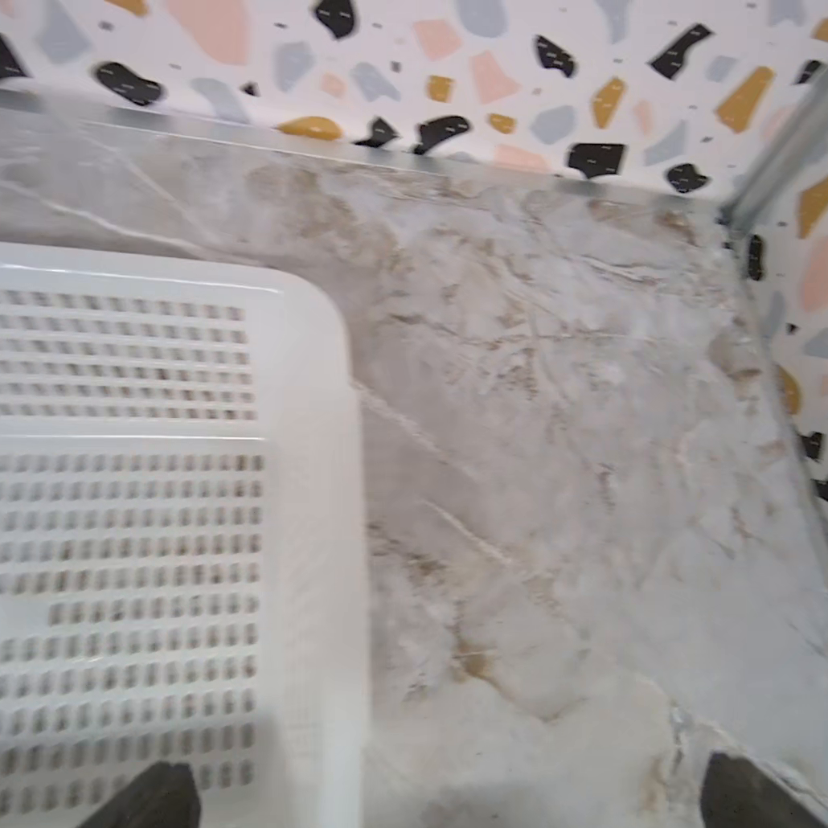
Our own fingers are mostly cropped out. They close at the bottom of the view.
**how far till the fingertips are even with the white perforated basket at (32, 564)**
I'd say 17.2 centimeters.

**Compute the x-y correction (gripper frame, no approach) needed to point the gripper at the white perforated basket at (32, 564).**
It's 22.3 centimeters to the left and 7.6 centimeters down.

